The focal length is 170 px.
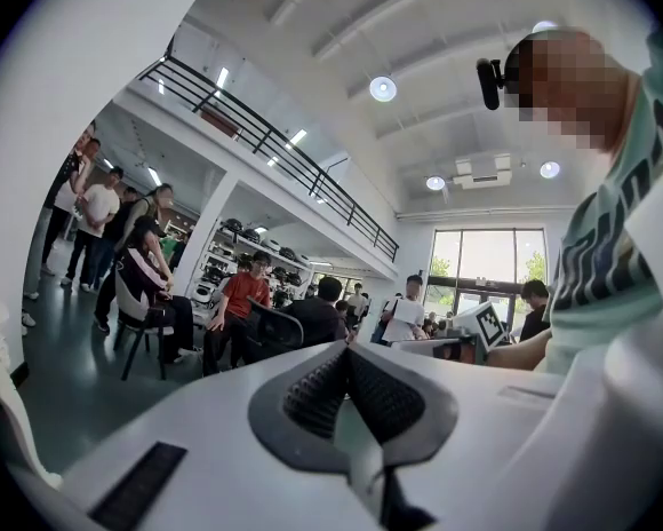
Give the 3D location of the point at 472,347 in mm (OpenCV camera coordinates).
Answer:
(215, 129, 206)

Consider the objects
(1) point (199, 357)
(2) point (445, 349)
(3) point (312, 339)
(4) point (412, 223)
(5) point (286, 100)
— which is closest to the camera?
(2) point (445, 349)

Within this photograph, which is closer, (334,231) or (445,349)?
(445,349)

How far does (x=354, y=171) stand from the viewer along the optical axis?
14.860ft

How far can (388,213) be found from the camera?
5.558 m

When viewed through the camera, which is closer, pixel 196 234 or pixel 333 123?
pixel 196 234

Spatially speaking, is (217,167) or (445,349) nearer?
(445,349)

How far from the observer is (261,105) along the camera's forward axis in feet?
12.494

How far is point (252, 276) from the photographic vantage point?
1.774 meters

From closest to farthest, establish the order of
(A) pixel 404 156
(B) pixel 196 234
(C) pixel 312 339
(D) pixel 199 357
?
(C) pixel 312 339, (D) pixel 199 357, (B) pixel 196 234, (A) pixel 404 156

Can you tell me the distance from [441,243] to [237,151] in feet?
19.138

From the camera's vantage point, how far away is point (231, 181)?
89.15 inches

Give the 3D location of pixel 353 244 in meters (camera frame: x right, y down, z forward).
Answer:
(0.557, -0.531, 4.269)

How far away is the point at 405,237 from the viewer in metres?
5.601

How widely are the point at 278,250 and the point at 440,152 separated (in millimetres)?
5058

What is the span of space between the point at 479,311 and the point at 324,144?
5.924 meters

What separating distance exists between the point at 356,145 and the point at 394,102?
1.610 meters

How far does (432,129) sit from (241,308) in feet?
18.388

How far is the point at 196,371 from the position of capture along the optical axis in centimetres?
134.8

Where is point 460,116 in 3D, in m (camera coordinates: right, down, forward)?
(3.074, -3.602, 2.691)

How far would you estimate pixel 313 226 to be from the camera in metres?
3.423

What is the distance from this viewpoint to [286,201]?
2930mm

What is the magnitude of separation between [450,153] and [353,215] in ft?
11.087
